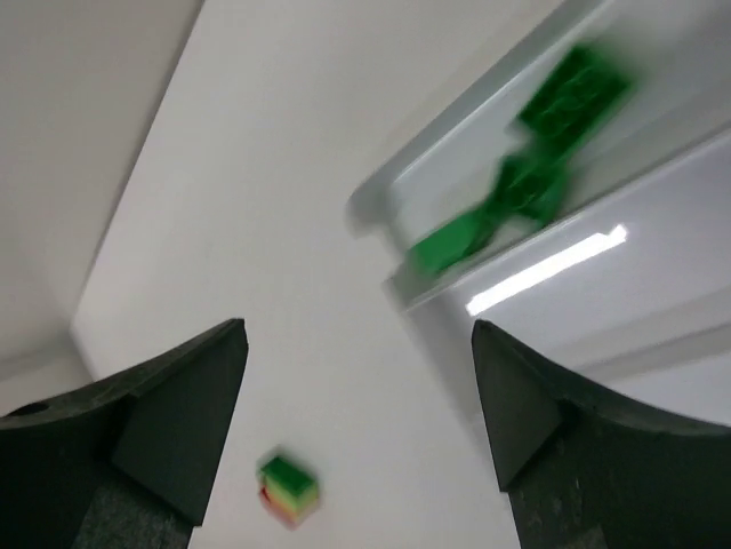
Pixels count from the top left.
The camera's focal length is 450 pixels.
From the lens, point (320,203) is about 33.1 cm away.
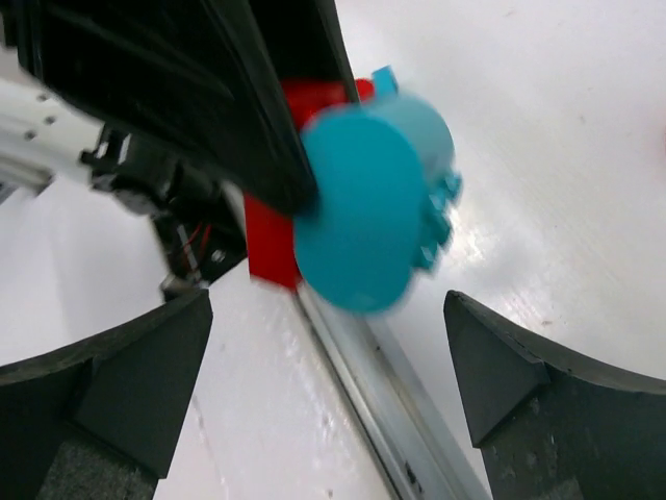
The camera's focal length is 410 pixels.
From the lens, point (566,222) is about 32.7 cm away.
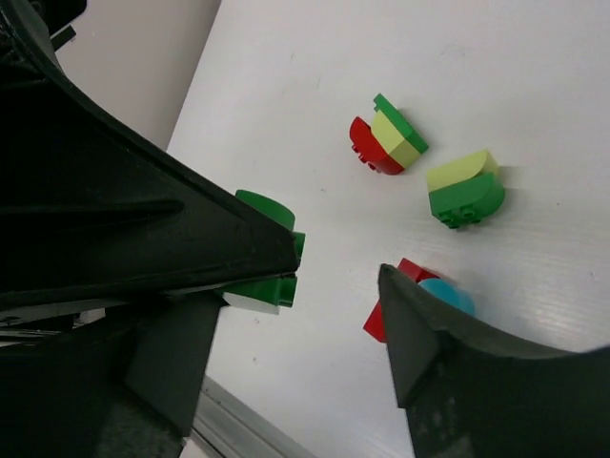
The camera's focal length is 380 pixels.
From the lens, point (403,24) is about 39.9 cm away.
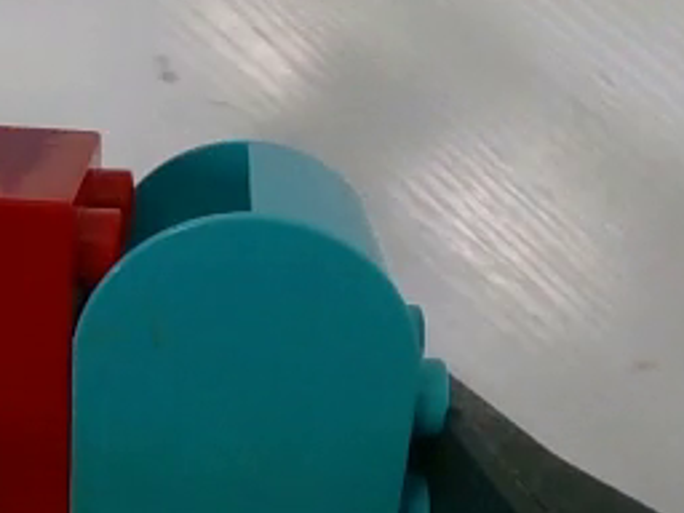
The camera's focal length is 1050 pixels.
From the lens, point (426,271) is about 29.9 cm away.
